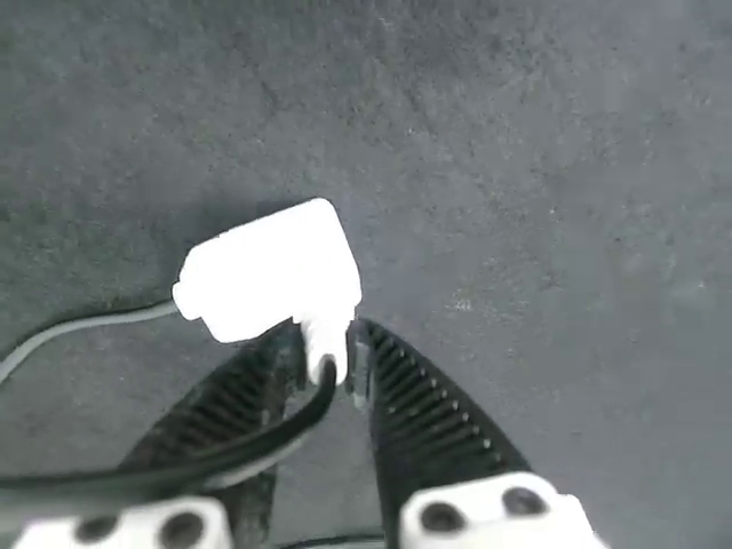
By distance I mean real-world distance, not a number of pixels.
How far is it from the point at x=639, y=360 over to the point at x=22, y=337? Round it.
=> 0.24 m
farther from camera: the point at x=22, y=337 than the point at x=227, y=58? Reply YES or NO.
=> YES
Check whether the distance from the camera to the point at x=166, y=503 is below 0.2 m. Reply YES or NO.
=> YES
Give the depth of the point at x=639, y=360 relative to the camera. Round it.
=> 0.23 m
the depth at the point at x=26, y=243? Round it.
=> 0.16 m
The point at x=718, y=383 is how far from the camera? Round it.
=> 0.25 m
Now find how far the point at x=227, y=58 is from the point at x=199, y=135. Round it.
=> 0.02 m
